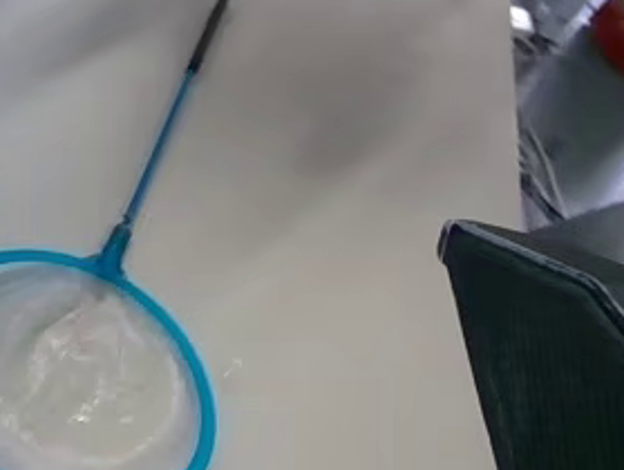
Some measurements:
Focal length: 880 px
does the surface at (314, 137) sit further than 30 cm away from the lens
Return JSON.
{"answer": false}
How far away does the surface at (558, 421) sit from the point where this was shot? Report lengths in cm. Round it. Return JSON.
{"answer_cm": 8}
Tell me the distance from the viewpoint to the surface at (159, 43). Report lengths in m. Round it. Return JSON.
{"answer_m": 0.26}
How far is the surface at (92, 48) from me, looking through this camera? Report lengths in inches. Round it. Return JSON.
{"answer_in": 10}
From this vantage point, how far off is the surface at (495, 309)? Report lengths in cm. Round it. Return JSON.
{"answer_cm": 9}
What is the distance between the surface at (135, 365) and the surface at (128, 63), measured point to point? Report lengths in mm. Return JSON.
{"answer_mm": 99}
